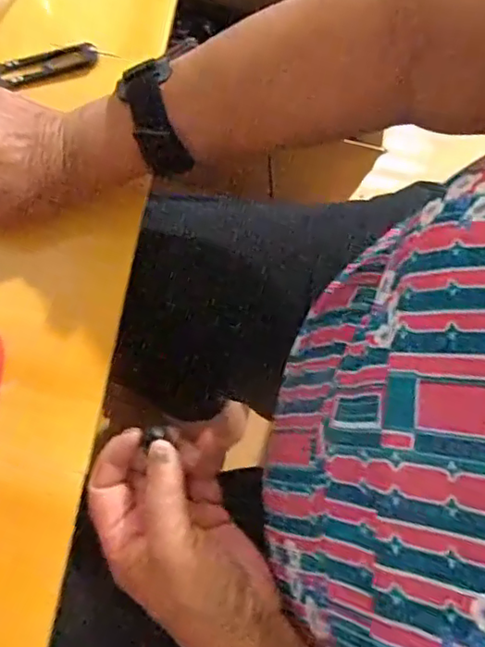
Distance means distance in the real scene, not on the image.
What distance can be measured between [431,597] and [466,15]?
0.233m

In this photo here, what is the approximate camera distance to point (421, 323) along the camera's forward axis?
9.37 inches

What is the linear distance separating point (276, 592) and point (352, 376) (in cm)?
13.8

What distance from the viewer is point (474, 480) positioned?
21.2cm

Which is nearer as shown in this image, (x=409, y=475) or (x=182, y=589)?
(x=409, y=475)

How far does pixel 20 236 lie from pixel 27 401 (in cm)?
10.7

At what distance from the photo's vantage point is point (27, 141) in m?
0.335

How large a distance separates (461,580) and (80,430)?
23.6 cm

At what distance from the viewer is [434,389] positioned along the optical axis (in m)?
0.229

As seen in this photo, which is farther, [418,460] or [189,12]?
[189,12]

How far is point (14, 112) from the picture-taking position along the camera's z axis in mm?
341

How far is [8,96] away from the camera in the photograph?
346 millimetres

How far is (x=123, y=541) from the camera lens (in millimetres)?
343

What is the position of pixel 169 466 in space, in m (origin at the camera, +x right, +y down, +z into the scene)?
(-0.041, 0.078, 0.332)

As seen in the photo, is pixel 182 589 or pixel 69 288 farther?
pixel 69 288

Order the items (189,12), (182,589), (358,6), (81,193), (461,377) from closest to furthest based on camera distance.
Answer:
(461,377) → (358,6) → (182,589) → (81,193) → (189,12)

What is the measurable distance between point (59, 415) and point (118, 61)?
10.30 inches

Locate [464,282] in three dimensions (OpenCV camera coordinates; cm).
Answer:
(8.2, -1.6, 22.3)

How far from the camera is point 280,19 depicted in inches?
11.04

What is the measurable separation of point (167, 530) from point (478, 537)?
0.164 metres

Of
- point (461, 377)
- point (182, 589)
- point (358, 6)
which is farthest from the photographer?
point (182, 589)

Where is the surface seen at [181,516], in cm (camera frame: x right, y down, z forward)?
(-3.3, 10.1, 32.1)

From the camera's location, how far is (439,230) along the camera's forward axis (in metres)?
0.240
